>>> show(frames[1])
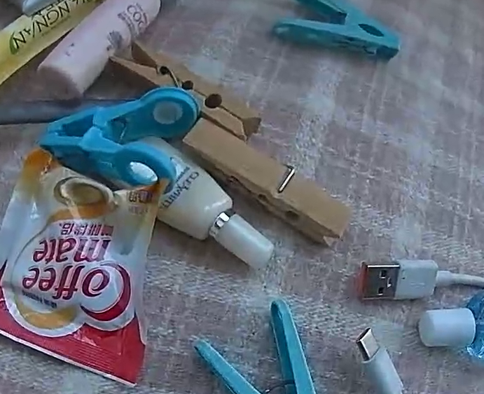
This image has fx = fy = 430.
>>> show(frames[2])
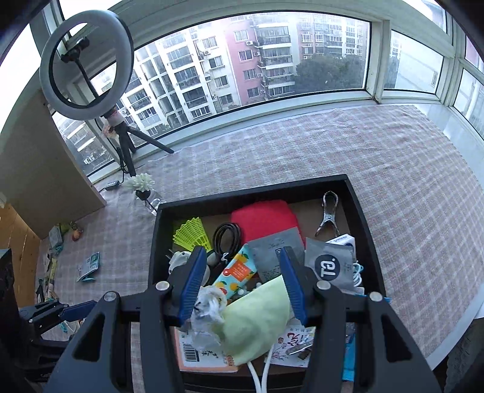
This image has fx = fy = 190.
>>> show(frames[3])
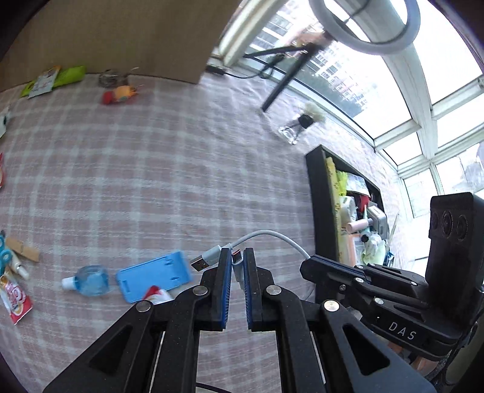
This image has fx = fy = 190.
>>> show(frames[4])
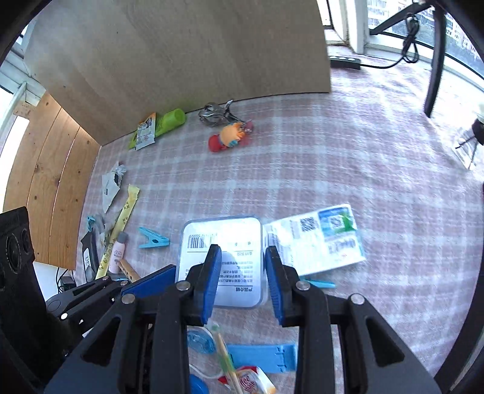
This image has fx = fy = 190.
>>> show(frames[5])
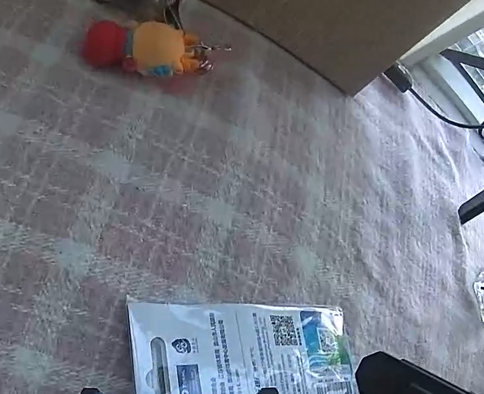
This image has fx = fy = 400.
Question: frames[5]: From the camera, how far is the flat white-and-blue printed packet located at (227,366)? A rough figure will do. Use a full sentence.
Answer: Relative to the camera, the flat white-and-blue printed packet located at (227,366) sits at a depth of 0.13 m.

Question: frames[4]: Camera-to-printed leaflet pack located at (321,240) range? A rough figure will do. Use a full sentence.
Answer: Relative to the camera, the printed leaflet pack located at (321,240) sits at a depth of 0.14 m.

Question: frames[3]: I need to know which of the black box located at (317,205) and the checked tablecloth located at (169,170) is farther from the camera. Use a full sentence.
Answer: Seen from the camera, of the black box located at (317,205) and the checked tablecloth located at (169,170) the further one is the black box.

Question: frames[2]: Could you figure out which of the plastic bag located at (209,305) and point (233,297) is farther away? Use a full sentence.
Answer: Of the pair the plastic bag located at (209,305) and point (233,297), the one farther out is point (233,297).

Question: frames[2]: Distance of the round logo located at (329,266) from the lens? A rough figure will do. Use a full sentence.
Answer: The z-distance from the camera to the round logo located at (329,266) is 0.21 m.

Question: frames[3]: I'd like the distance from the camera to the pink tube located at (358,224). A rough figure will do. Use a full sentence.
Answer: The distance between the lens and the pink tube located at (358,224) is 0.30 m.

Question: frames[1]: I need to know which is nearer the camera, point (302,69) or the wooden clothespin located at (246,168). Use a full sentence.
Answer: In the depth comparison of point (302,69) and the wooden clothespin located at (246,168), the closer one is the wooden clothespin located at (246,168).

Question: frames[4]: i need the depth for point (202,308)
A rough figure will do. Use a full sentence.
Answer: Point (202,308) has a depth from the camera of 0.06 m.

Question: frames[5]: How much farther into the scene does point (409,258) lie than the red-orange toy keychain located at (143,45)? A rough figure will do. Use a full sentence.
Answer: Depth-wise, point (409,258) exceeds the red-orange toy keychain located at (143,45) by 0.08 m.

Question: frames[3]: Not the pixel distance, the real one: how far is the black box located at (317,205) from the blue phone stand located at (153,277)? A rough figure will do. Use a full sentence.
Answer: The vector from the black box located at (317,205) to the blue phone stand located at (153,277) has a length of 0.29 m.

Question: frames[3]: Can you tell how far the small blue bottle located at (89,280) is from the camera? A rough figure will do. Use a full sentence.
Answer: From where the picture was taken, the small blue bottle located at (89,280) is about 0.13 m away.

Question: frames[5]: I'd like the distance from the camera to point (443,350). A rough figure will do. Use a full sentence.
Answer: The photo places point (443,350) at a depth of 0.24 m.

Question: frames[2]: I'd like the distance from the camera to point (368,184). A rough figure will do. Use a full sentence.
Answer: Measured from the camera, point (368,184) is 0.32 m away.

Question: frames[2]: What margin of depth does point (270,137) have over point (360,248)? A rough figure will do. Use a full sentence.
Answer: Compared with point (360,248), point (270,137) is farther from the lens by 0.20 m.

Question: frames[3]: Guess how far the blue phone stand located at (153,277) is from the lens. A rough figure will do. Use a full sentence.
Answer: The photo places the blue phone stand located at (153,277) at a depth of 0.17 m.

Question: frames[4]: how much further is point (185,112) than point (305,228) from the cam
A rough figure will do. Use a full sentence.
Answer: Point (185,112) is more remote from the camera than point (305,228) by 0.11 m.

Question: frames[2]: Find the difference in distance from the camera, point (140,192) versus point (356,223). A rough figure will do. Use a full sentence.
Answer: Measured from the camera, point (140,192) sits behind point (356,223) by 0.08 m.

